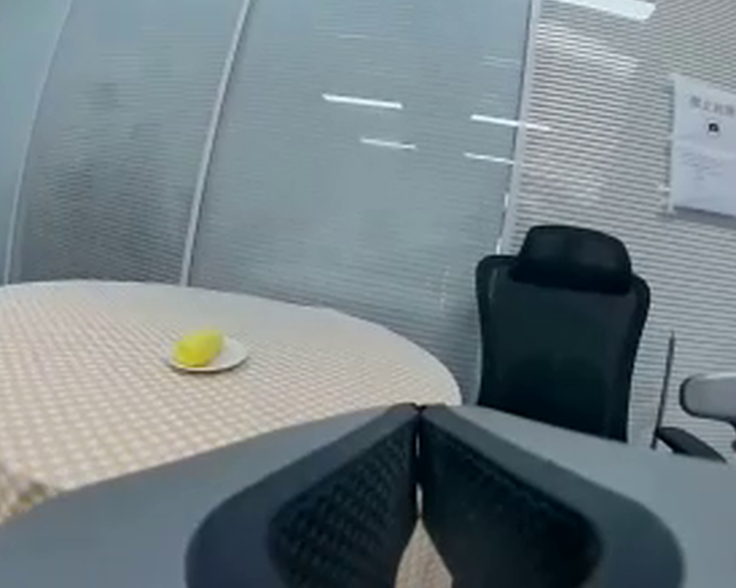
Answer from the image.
Q: is pixel (x=670, y=167) more distant from the lens than the corn cob at (x=197, y=350)
(Y/N)
A: Y
Q: Tell me: pixel (x=162, y=178) or pixel (x=592, y=210), which is nearer the camera?
A: pixel (x=592, y=210)
Q: How far would I have to move to get from pixel (x=592, y=210) to the corn cob at (x=197, y=350) in a straight line, in m? Just the number.
A: 1.19
